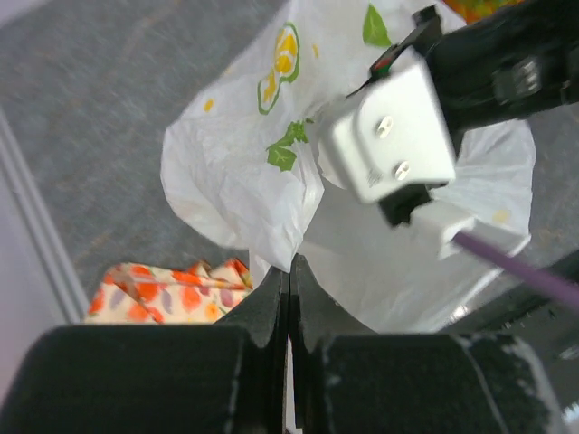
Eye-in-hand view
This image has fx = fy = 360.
Which object has the greater depth, the spot at (86, 297) or the spot at (375, 130)?
Answer:
The spot at (86, 297)
What's the depth of the spot at (46, 250) in this frame in centimetres? Round it.
Answer:
~48cm
please estimate depth for the spot at (359, 116)
(Unit: centimetres) Round it.
Answer:
~13cm
distance camera the spot at (18, 79)
(Unit: centimetres) Round it.
Answer:
~52cm
